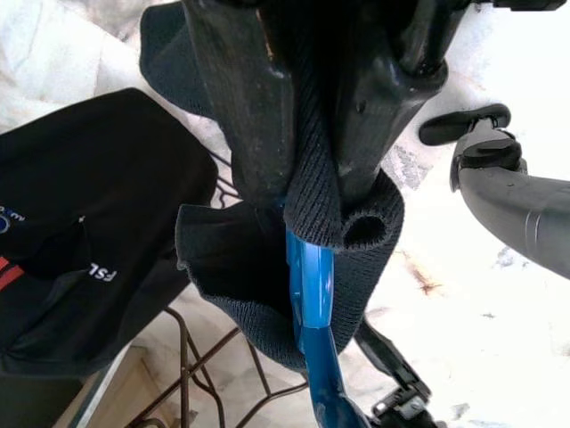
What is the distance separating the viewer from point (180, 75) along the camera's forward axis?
12.7cm

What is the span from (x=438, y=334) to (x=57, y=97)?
1358 millimetres

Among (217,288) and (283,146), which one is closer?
(283,146)

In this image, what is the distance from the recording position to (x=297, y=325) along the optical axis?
0.119 metres

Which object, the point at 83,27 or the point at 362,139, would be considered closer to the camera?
the point at 362,139

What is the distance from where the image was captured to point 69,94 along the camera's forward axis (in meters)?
0.993

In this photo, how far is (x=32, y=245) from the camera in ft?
1.747

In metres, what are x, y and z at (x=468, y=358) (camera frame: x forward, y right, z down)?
(1.152, 0.608, 0.463)

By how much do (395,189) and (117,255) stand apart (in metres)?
0.636

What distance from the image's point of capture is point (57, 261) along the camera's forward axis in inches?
21.31

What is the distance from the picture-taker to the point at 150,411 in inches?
37.47

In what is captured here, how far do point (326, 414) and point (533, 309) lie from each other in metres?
1.181

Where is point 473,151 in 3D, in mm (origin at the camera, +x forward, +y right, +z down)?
(457, 246, -87)

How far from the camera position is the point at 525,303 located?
1.009m

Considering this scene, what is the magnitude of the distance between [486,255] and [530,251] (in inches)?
28.34

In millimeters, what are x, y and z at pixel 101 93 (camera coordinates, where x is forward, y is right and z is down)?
(970, -501, -344)

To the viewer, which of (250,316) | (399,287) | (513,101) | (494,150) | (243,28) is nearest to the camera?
(243,28)

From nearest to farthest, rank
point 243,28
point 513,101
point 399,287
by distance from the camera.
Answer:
1. point 243,28
2. point 513,101
3. point 399,287

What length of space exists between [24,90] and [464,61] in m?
1.165

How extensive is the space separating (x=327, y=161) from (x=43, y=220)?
64.2 centimetres

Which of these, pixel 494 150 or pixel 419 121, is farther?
pixel 419 121

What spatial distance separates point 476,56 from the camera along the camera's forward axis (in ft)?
2.402

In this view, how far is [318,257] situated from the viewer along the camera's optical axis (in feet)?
0.278
